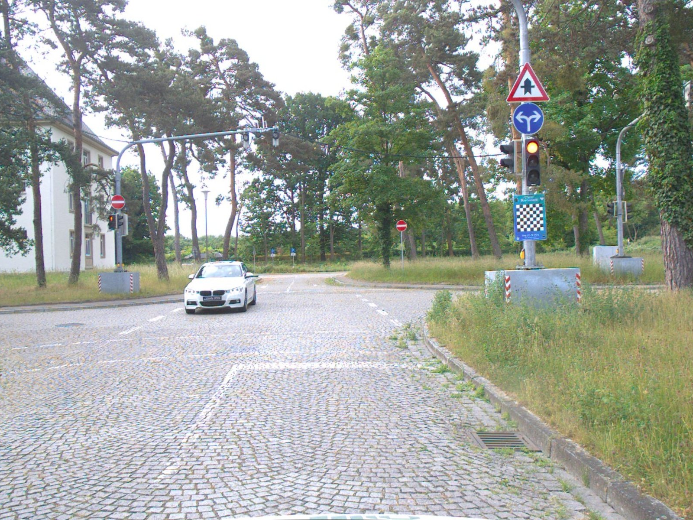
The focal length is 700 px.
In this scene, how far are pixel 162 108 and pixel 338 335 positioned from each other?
22647 millimetres

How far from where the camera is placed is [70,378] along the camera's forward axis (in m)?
9.96

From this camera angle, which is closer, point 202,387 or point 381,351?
point 202,387

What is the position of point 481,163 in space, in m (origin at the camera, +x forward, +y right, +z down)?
(35.58, 6.82, -4.64)

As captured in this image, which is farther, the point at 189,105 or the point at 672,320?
the point at 189,105

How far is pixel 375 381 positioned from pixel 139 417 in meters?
3.15

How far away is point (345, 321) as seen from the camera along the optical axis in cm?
1700

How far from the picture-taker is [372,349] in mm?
11978

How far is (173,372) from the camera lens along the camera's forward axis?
9.80 m

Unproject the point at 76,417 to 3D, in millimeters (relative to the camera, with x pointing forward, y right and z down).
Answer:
(7112, -2770, 1540)

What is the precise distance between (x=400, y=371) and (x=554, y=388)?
282 centimetres

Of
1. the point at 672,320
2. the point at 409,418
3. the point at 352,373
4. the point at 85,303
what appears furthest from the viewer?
the point at 85,303

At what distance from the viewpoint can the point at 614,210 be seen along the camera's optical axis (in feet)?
104

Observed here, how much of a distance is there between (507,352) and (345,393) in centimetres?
224

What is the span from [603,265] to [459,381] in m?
24.9

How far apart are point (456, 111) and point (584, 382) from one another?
1478 inches

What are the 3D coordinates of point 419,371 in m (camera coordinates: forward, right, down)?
(9.78, 1.01, 1.48)

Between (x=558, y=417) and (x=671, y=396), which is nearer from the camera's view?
(x=671, y=396)

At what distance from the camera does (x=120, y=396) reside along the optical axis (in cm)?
820

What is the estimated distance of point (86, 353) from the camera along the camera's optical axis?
12.6 meters

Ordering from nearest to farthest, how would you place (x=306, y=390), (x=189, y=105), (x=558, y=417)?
1. (x=558, y=417)
2. (x=306, y=390)
3. (x=189, y=105)

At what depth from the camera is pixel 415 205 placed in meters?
43.3

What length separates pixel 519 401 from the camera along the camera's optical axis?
7.33 meters
